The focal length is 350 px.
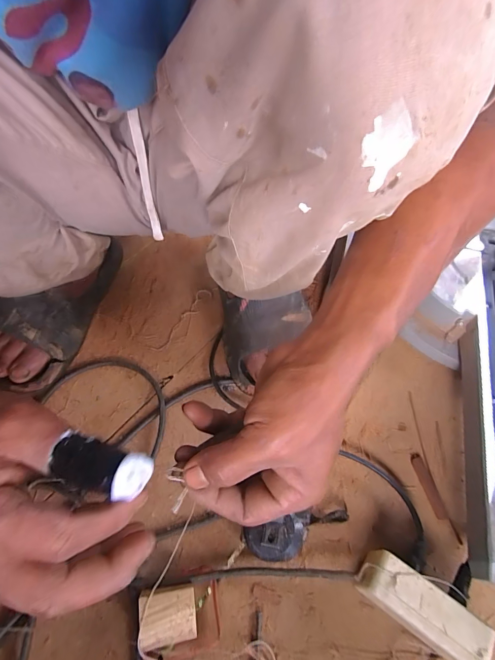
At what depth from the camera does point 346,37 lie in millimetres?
105

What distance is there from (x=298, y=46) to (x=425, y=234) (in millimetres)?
161

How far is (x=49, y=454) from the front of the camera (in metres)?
0.18

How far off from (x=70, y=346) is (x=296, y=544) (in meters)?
0.36

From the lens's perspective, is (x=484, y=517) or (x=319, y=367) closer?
(x=319, y=367)

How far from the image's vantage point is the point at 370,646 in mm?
335

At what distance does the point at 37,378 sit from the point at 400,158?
448 mm

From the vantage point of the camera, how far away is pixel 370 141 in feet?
0.42

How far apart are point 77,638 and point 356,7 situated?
1.565ft

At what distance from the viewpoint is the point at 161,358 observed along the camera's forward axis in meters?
0.48

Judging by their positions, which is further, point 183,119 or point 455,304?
point 455,304

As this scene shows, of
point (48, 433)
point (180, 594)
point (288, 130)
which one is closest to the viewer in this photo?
point (288, 130)

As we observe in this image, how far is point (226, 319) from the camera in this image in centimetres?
48.0

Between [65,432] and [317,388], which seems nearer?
[65,432]

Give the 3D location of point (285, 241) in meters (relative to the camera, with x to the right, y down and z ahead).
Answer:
(0.022, -0.050, 0.200)

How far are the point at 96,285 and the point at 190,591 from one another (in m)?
0.39

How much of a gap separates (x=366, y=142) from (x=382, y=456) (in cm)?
39.1

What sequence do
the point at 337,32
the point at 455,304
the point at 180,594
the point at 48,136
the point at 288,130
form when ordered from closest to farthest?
the point at 337,32 → the point at 288,130 → the point at 48,136 → the point at 180,594 → the point at 455,304

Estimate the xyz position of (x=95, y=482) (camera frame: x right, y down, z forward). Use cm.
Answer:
(-7.9, 7.9, 18.3)

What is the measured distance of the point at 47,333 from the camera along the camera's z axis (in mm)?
437

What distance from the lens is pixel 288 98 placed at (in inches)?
4.90

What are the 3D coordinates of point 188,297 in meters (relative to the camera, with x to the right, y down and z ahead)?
(-0.088, -0.049, 0.530)

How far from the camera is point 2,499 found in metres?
0.16
